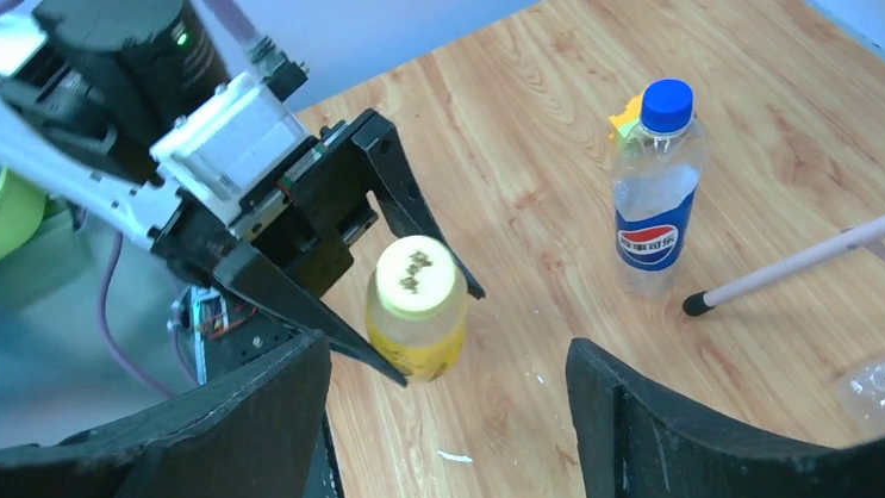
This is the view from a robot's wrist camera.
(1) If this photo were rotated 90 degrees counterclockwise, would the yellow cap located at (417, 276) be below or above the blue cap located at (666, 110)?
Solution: Below.
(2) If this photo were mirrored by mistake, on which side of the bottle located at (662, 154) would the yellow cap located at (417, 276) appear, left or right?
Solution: Right.
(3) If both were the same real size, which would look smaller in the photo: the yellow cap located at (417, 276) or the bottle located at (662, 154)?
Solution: The bottle.
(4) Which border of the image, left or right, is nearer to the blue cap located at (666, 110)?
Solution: Right.
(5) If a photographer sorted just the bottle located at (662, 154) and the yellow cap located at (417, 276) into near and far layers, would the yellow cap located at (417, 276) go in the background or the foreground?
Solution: The foreground.
